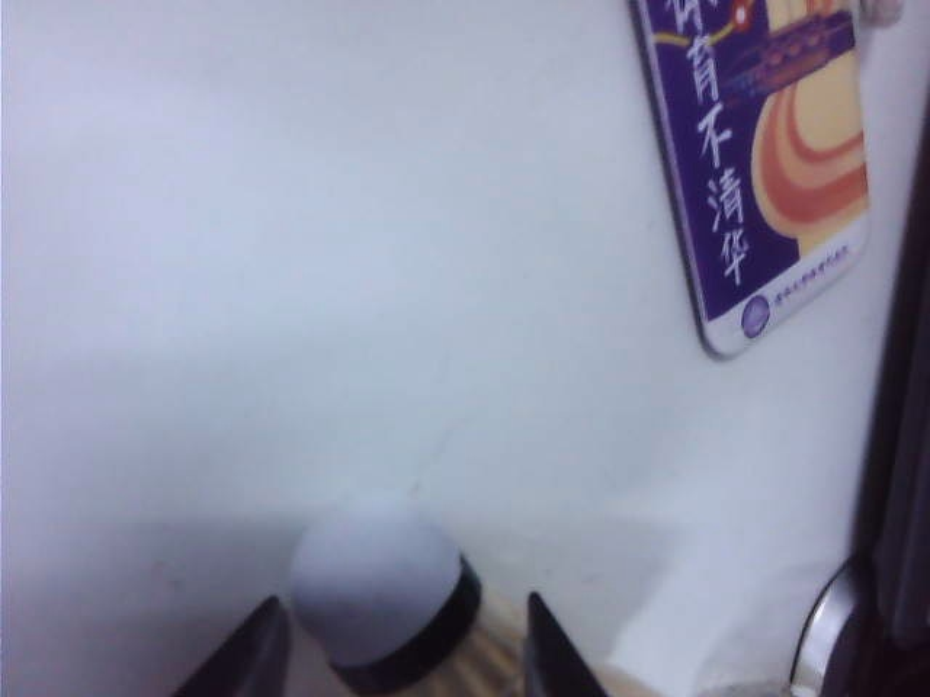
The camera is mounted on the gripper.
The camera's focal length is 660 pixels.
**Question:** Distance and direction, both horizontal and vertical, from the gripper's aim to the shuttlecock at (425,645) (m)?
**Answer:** 0.002 m to the right; 0.007 m down

